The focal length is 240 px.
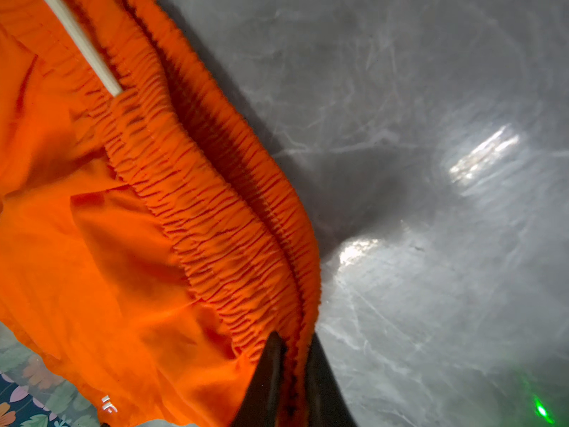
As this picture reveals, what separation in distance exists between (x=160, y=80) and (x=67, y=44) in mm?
51

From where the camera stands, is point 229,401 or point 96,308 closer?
point 229,401

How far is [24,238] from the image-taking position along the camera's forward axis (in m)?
0.187

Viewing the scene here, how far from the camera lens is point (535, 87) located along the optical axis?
0.065 m

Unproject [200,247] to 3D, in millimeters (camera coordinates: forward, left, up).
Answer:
(113, 39, -15)

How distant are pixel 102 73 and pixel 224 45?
2.11 inches

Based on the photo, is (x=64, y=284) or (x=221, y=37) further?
(x=64, y=284)

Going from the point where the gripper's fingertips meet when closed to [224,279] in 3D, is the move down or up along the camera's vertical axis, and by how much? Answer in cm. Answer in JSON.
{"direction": "up", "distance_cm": 1.9}

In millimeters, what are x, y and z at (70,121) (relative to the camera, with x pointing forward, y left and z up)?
(126, 110, 45)

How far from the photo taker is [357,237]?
0.351 feet

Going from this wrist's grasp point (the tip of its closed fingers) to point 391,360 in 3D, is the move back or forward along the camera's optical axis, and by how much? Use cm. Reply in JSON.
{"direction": "forward", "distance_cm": 3.9}

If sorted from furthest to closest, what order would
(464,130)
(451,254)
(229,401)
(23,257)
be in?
(23,257)
(229,401)
(451,254)
(464,130)

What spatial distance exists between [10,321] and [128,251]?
0.277m

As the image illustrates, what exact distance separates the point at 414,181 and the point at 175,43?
0.105 meters

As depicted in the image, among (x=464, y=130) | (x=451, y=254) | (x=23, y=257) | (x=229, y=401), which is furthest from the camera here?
(x=23, y=257)

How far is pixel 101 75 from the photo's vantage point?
10.0 cm

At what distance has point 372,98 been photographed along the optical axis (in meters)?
0.080

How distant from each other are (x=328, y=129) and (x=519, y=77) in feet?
0.185

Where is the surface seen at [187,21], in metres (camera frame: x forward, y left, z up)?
(0.090, 0.037, 0.068)

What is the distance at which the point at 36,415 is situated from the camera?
2.064 feet

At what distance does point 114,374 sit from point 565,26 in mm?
337

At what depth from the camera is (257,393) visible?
6.6 centimetres

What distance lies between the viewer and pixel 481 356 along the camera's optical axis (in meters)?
0.112

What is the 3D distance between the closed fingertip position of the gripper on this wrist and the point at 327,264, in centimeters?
3.9

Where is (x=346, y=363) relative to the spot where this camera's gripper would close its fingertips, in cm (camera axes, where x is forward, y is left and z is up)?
(5.4, -3.7, -3.9)

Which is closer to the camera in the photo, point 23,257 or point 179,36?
point 179,36

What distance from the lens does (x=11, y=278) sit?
228 mm
